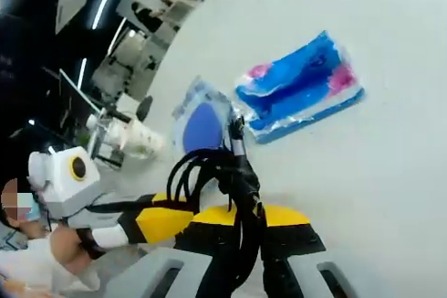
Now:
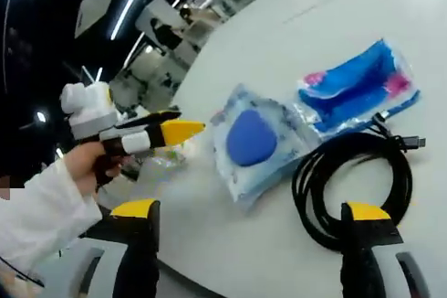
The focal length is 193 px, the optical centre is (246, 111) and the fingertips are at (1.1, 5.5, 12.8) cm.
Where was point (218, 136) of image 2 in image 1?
[177, 129]
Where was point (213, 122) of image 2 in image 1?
[175, 115]
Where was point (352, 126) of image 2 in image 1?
[286, 125]
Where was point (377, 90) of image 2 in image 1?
[320, 85]
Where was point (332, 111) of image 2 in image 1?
[271, 108]
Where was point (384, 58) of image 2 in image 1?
[326, 52]
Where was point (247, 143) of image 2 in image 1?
[199, 137]
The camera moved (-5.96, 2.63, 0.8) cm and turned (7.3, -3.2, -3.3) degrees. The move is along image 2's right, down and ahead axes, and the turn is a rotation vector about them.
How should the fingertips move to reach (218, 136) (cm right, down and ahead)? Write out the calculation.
In image 1: (177, 129)
Lens distortion: too large to triangulate
Depth ≈ 33.5 cm
Right of the camera = (x - centre x) * depth / focal length = (218 - 246) * 33.5 / 193 = -4.9 cm
Down from the camera = (y - centre y) * depth / focal length = (136 - 111) * 33.5 / 193 = 4.3 cm
From the fingertips = (right, down, depth) - fingertips = (-4.9, 4.3, 33.5) - (1.1, 5.5, 12.8) = (-6.0, -1.2, 20.7) cm
Between the fingers? no
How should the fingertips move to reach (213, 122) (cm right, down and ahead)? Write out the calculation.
In image 1: (175, 115)
Lens distortion: too large to triangulate
Depth ≈ 36.6 cm
Right of the camera = (x - centre x) * depth / focal length = (213 - 246) * 36.6 / 193 = -6.3 cm
Down from the camera = (y - centre y) * depth / focal length = (122 - 111) * 36.6 / 193 = 2.1 cm
From the fingertips = (right, down, depth) - fingertips = (-6.3, 2.1, 36.6) - (1.1, 5.5, 12.8) = (-7.4, -3.4, 23.8) cm
Between the fingers? no
